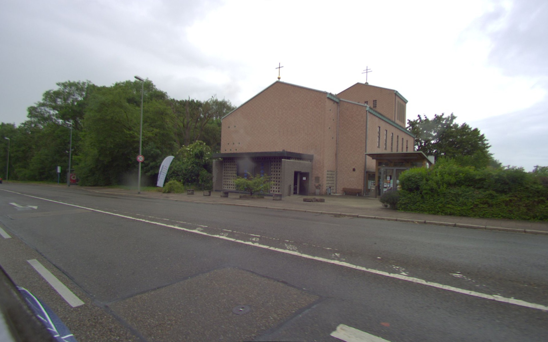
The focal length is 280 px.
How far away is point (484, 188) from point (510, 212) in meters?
1.17

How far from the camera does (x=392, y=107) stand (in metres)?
46.0

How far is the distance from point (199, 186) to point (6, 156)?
7051 centimetres

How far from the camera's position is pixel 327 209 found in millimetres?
13781

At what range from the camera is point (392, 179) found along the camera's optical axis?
24.8 m

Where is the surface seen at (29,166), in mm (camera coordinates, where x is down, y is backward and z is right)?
(-1009, -71946, -60625)

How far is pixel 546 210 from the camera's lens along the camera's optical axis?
10.3 metres

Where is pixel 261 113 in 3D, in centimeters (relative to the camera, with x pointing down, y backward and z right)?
(-637, -3287, -99)

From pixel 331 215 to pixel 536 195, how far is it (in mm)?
7445

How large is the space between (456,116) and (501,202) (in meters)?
50.3

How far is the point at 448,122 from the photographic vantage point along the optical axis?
174 ft

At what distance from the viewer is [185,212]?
38.7 feet

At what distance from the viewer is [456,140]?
50.9 m

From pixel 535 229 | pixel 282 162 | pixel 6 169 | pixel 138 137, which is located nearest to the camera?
pixel 535 229

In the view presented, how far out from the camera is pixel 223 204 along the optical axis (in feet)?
56.9

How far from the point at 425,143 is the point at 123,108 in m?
52.0

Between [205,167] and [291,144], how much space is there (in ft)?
37.2

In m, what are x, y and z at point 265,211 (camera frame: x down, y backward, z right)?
(1.94, -13.87, -0.20)

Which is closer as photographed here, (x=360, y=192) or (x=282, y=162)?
(x=282, y=162)

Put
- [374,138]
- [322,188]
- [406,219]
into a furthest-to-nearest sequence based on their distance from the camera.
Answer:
[374,138], [322,188], [406,219]

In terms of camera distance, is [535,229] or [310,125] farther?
[310,125]

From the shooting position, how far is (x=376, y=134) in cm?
3047

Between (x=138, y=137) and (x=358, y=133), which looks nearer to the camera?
(x=358, y=133)
